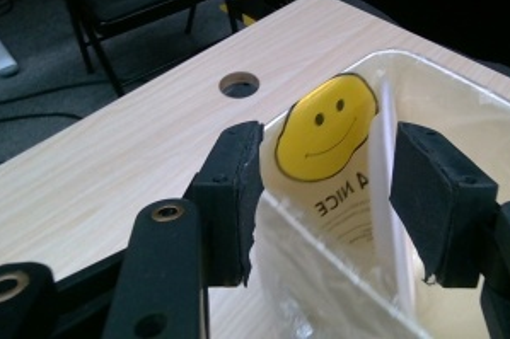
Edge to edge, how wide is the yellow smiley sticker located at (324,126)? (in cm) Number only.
8.6
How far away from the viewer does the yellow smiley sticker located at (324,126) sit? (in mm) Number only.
241
